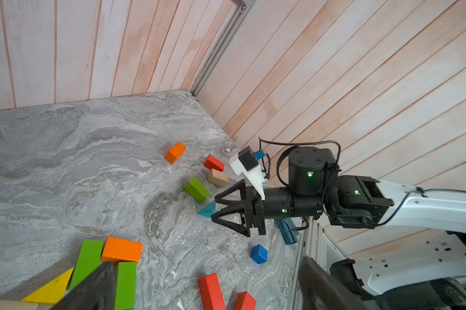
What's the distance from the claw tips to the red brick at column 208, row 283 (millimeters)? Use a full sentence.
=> The separation between the fingertips and the red brick at column 208, row 283 measures 310 mm.
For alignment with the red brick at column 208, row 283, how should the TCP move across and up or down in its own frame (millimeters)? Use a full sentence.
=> The sideways and vertical offset from the gripper's axis to the red brick at column 208, row 283 is 4 mm to the right and 268 mm down.
